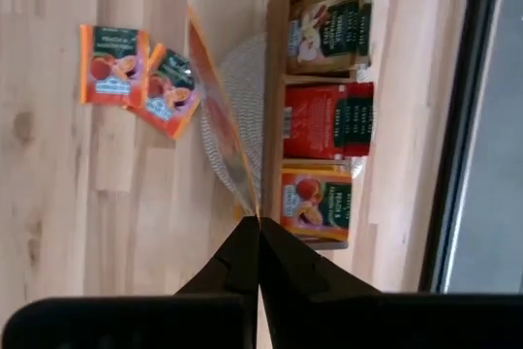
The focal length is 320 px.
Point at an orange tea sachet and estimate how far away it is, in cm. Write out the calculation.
Pixel: (114, 47)
Edge pixels: (110, 103), (116, 28)
Span in pixels = √((116 − 110)² + (103 − 28)²) = 75 px
Real span ≈ 7.4 cm
Depth = focal length × real span / span in pixels = 320 × 7.4 / 75 = 31.6 cm
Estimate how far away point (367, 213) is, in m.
0.377
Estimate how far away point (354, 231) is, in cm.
37.8
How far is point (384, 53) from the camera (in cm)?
35.5
